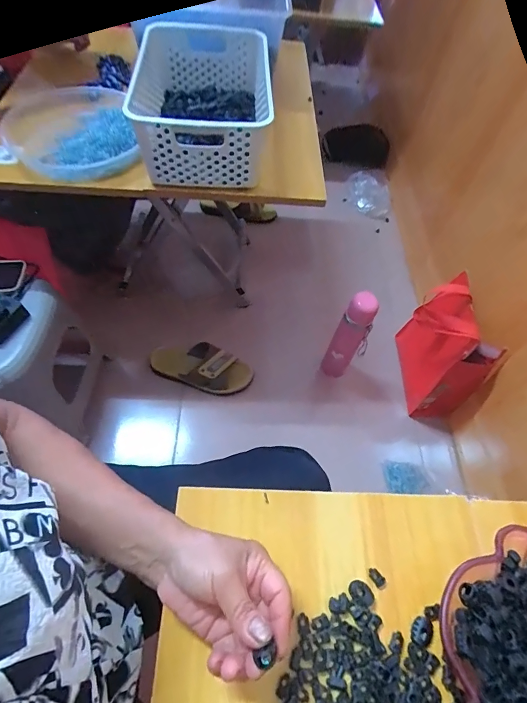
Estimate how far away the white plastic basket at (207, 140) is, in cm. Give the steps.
Edges: (196, 24), (196, 187)
Actual size ~ 26.3 cm
Apparent size = 187 - 24 = 163 px
Focal length ~ 380 px
Depth = focal length * actual size / apparent size = 380 * 26.3 / 163 = 61.3 cm
